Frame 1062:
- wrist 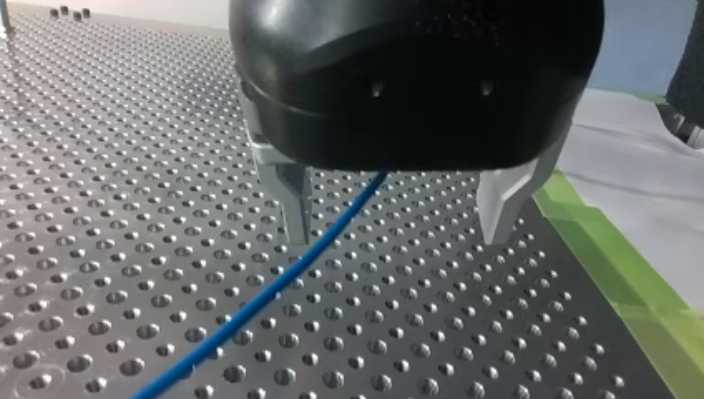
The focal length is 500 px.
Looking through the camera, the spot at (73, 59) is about 53 centimeters away.
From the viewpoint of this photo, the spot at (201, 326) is 22 centimeters away.
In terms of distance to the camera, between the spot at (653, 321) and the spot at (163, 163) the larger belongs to the spot at (163, 163).
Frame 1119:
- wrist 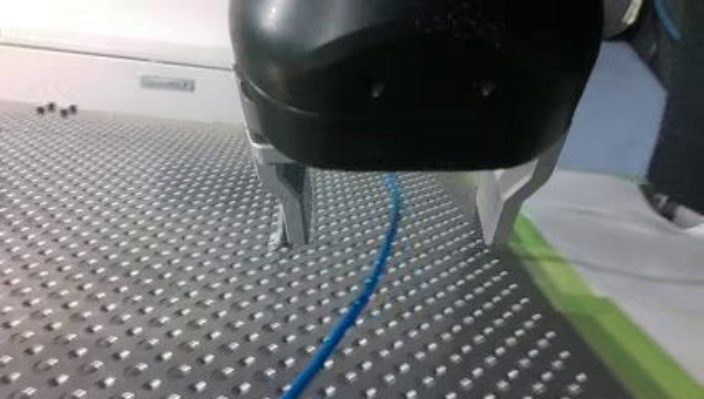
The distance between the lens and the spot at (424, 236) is 44 centimeters.
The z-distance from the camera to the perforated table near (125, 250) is 35 centimeters.
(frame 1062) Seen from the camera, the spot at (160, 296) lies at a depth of 24 centimeters.
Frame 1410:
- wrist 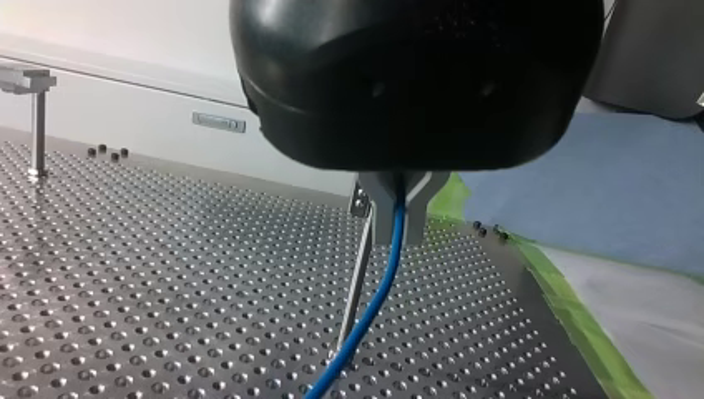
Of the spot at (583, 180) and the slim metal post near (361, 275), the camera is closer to the slim metal post near (361, 275).
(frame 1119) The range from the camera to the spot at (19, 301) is 27 centimeters.
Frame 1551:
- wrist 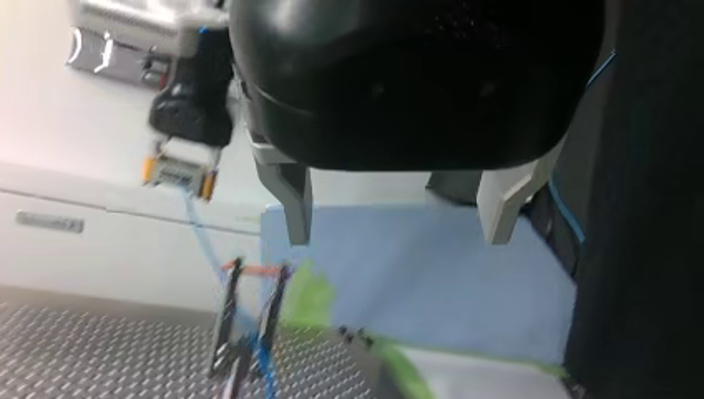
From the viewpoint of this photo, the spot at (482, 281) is 104 centimeters away.
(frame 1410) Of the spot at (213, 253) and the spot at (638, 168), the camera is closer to the spot at (213, 253).
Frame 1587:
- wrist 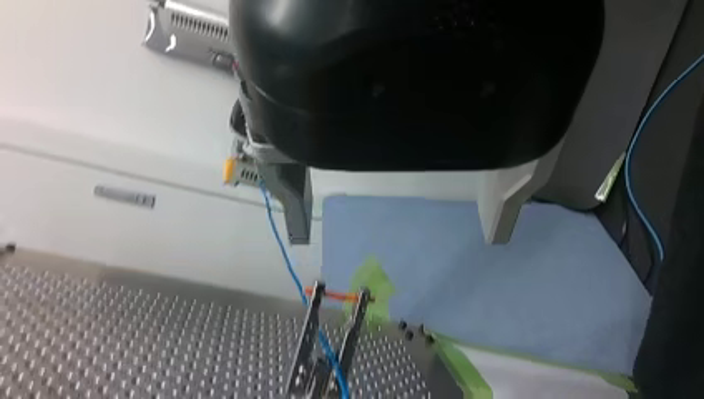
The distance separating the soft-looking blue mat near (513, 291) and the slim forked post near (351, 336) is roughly 77 centimeters.
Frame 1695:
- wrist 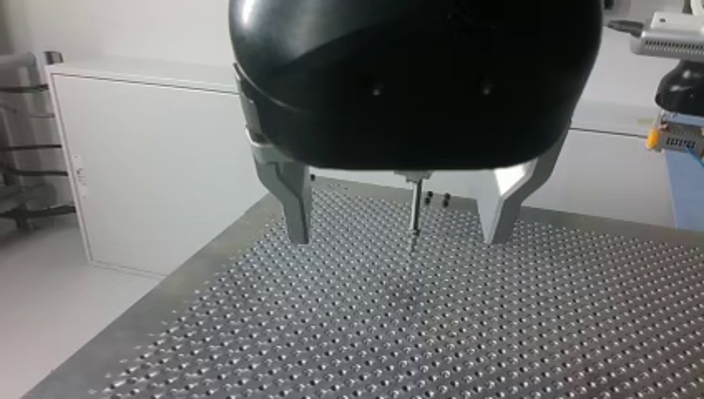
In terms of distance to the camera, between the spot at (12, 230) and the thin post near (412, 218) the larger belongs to the spot at (12, 230).
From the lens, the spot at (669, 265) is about 67 centimeters away.
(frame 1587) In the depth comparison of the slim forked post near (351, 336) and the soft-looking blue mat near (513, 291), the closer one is the slim forked post.
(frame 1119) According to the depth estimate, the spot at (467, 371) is 27 centimeters from the camera.
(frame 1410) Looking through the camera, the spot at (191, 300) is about 37 centimeters away.
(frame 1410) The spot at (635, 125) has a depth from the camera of 112 centimeters.
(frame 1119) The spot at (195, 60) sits 116 centimeters from the camera.
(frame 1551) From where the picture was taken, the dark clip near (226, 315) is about 26 centimeters away.
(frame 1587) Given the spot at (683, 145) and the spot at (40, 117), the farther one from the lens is the spot at (40, 117).
